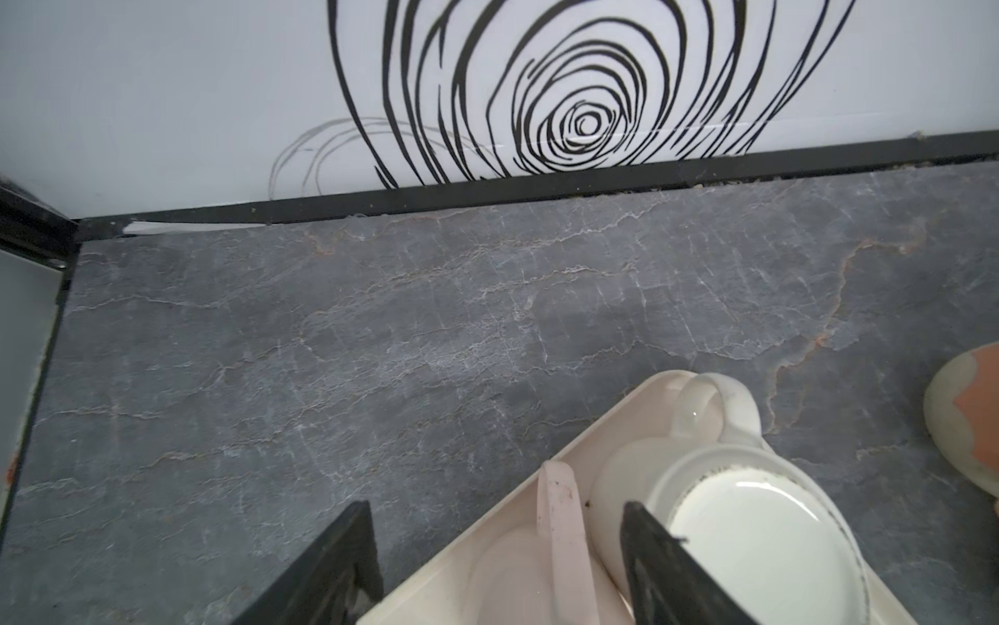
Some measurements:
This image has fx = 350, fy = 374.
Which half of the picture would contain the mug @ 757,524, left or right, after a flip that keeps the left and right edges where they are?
right
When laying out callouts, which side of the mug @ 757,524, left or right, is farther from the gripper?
right
